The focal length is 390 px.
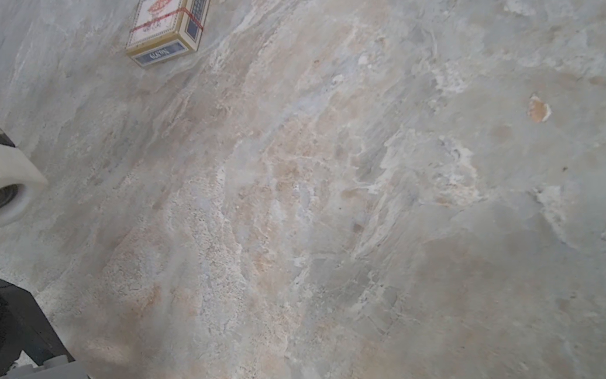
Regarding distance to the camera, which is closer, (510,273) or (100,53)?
(510,273)

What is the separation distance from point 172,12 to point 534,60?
24.7 centimetres

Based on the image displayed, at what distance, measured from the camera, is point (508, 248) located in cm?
14.7

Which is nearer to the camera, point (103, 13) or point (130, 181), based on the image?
point (130, 181)

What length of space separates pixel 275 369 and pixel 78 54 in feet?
1.232

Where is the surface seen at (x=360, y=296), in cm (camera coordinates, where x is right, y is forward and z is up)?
(2.6, 17.0, -4.5)

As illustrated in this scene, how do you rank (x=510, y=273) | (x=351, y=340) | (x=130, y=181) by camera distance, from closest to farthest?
1. (x=510, y=273)
2. (x=351, y=340)
3. (x=130, y=181)

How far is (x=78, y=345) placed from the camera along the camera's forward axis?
0.260m

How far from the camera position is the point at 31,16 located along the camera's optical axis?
0.536m

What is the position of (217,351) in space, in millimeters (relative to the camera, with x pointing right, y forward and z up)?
(-44, 199, -79)

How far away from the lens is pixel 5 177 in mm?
158

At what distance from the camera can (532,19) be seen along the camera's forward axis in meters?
0.180

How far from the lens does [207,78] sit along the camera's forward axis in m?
0.294

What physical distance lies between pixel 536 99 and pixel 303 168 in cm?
11.3

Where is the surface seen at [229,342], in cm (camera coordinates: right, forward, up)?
(-3.8, 19.8, -7.5)

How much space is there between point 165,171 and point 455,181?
194mm

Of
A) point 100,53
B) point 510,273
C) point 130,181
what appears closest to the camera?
point 510,273

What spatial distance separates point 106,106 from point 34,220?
110 millimetres

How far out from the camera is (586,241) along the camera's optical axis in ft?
0.439

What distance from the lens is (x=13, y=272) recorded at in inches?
13.32

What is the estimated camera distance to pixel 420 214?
17.1cm

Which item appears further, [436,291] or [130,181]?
[130,181]
